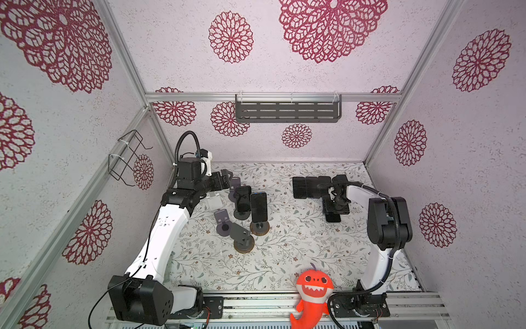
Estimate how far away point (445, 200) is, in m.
0.76
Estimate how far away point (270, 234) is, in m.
0.95
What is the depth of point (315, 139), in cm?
117.1
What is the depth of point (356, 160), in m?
1.28
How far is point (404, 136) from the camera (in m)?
0.97
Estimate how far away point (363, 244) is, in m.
0.92
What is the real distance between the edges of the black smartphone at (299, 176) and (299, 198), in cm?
14.2
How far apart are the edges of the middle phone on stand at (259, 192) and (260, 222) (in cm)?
14.3
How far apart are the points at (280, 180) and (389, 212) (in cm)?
62.9
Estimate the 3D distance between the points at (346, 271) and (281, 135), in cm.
74.6
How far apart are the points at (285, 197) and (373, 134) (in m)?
0.61
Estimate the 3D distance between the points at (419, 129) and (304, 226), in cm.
65.7
